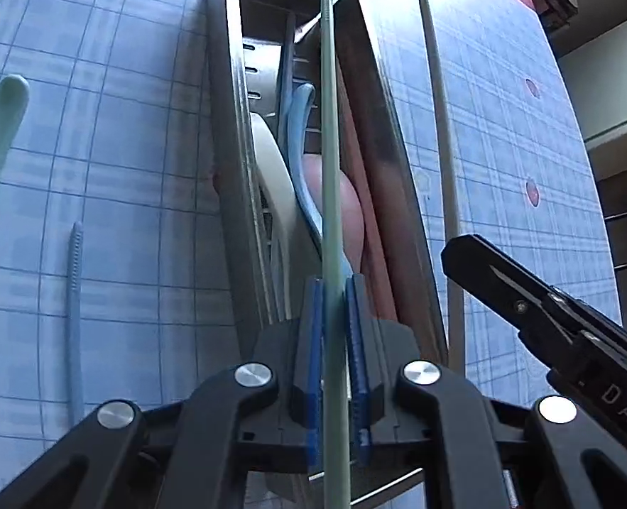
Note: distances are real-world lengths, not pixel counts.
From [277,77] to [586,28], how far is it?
6.664ft

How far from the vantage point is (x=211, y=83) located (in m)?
0.206

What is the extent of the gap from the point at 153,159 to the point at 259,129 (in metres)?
0.053

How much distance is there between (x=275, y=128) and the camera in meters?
0.225

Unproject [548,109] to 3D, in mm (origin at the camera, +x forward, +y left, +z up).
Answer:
(453, -285, 167)

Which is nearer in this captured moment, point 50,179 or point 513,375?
point 50,179

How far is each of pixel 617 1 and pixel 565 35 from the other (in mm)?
319

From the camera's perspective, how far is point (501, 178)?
347 millimetres

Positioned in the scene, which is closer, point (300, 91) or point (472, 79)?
point (300, 91)

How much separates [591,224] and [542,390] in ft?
0.798

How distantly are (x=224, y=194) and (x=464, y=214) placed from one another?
0.186m

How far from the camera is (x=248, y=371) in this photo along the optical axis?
0.278ft

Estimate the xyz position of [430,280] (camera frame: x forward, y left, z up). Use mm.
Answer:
(209, -57, -13)

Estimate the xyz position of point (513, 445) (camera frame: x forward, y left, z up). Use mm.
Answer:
(70, -36, -37)

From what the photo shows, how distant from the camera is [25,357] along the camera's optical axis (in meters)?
0.140

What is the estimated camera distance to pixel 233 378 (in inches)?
3.25

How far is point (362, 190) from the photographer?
0.747ft

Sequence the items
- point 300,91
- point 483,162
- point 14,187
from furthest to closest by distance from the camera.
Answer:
point 483,162
point 300,91
point 14,187

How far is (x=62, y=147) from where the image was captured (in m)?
0.162

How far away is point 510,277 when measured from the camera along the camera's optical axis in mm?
152

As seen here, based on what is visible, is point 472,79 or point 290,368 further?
point 472,79

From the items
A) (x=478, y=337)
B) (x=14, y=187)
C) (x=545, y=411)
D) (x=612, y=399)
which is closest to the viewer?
(x=545, y=411)

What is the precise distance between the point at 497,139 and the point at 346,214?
0.223 m
